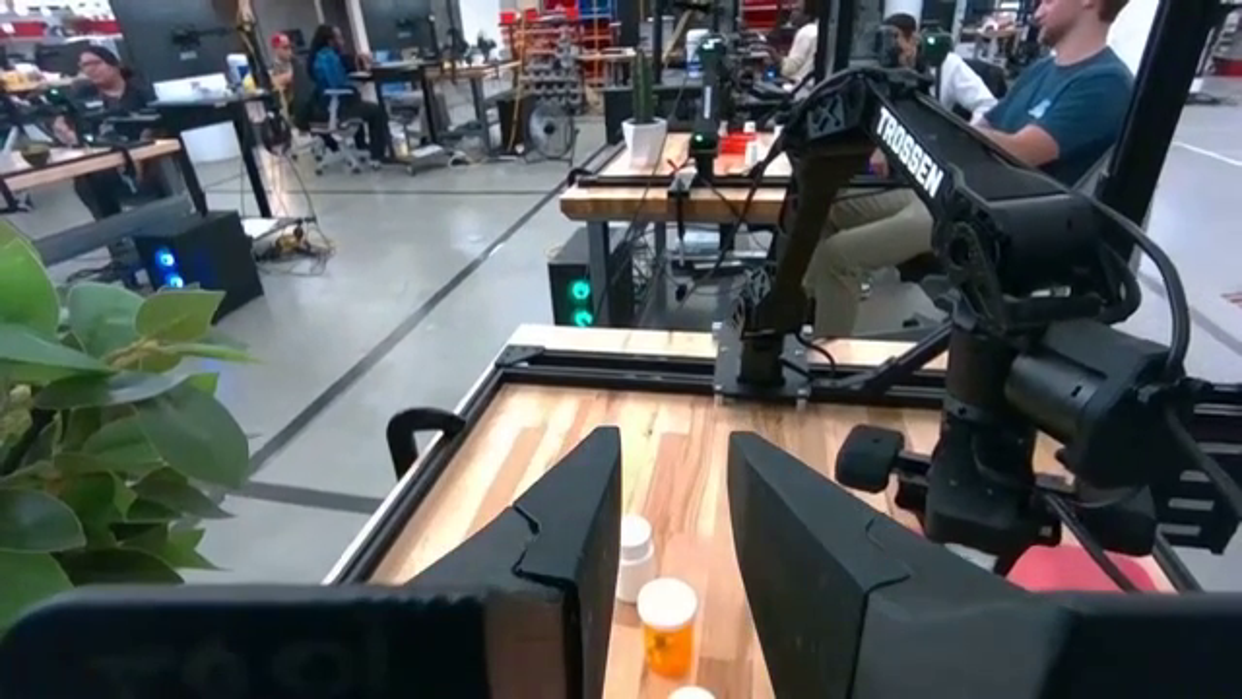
Prompt: For this image, determine the depth of the plant near <123, 435>. (in mm)
Response: 191 mm

Prompt: width check, the white cap near <666, 595> vs 70 mm: is it wider
Response: No

Prompt: Depth reading at the white cap near <666, 595>, in mm?
Response: 489 mm

Prompt: How far are the plant near <123, 435> and the white cap near <666, 595> from each other, in mm?
Response: 387 mm

